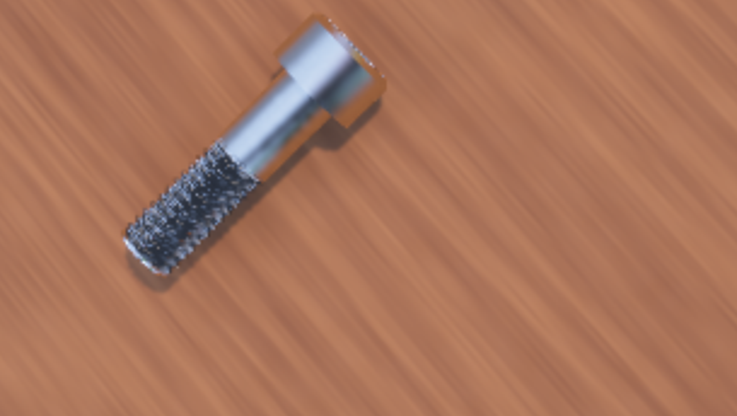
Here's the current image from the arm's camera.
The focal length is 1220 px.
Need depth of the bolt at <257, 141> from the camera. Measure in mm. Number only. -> 174
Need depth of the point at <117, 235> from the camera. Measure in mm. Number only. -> 190
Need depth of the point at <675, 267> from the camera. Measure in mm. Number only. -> 176
